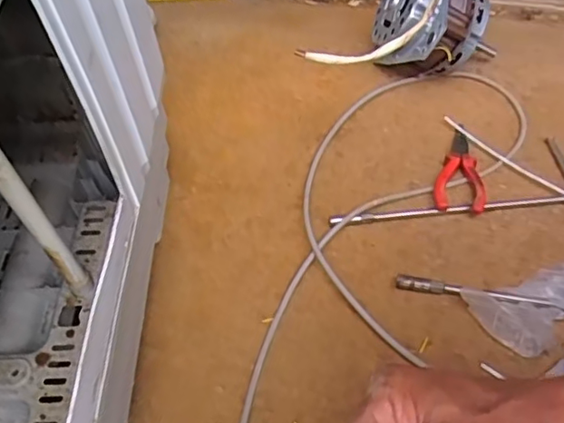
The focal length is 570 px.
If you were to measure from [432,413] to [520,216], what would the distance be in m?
0.412

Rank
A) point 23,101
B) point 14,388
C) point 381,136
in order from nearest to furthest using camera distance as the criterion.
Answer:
point 14,388 → point 23,101 → point 381,136

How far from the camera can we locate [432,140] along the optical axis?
0.700 m

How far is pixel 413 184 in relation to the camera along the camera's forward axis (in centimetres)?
66.1

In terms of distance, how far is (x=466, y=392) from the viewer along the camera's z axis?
0.273 m

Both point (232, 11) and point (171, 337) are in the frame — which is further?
point (232, 11)

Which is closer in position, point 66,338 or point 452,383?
point 452,383

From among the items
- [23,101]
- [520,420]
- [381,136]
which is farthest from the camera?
[381,136]

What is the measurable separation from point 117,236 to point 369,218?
30.8cm

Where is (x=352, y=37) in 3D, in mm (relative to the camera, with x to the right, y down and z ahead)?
(100, -248, 808)

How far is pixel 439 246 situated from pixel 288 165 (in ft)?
0.669

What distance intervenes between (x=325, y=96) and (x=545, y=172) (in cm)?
29.0

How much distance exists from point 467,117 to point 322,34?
0.245 m

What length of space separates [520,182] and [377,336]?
0.259m

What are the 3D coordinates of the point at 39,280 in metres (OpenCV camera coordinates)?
(-0.226, 0.065, 0.534)

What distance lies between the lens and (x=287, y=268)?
0.604 metres

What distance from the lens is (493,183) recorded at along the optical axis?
0.657 m

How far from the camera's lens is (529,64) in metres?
0.769

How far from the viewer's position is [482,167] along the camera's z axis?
26.55 inches

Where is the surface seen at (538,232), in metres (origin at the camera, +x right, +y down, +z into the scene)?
(0.277, 0.023, 0.610)

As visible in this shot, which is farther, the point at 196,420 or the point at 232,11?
the point at 232,11

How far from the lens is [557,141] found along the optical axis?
2.234 ft

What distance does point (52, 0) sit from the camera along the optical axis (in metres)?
0.304
